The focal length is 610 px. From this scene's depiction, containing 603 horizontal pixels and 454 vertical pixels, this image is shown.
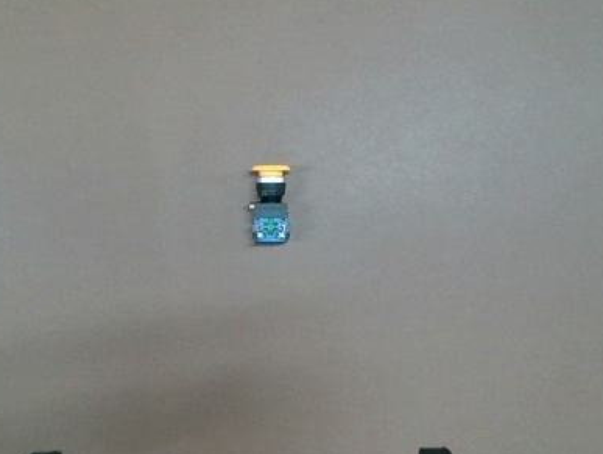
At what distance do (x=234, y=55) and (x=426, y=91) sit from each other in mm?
199

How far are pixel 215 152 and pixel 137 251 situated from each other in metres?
0.13

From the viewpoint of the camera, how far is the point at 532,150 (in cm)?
62.0

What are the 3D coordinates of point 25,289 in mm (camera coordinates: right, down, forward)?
(-291, 66, 622)

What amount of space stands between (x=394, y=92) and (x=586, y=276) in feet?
0.89

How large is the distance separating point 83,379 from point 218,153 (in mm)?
277

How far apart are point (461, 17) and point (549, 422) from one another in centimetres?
42.3

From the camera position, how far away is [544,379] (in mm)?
622

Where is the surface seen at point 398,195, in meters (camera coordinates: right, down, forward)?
(0.098, -0.032, 0.621)

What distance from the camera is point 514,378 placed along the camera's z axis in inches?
24.49

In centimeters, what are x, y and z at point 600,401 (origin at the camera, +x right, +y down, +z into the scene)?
(30.7, 18.0, 62.2)

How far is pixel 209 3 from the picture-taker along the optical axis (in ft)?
2.03

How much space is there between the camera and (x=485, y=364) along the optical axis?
622 mm

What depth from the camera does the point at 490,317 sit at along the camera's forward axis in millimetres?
622

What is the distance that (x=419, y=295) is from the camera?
622mm

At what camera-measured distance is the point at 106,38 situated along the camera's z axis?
620 millimetres

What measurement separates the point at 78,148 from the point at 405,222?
0.35 meters

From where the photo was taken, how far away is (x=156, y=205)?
2.039ft
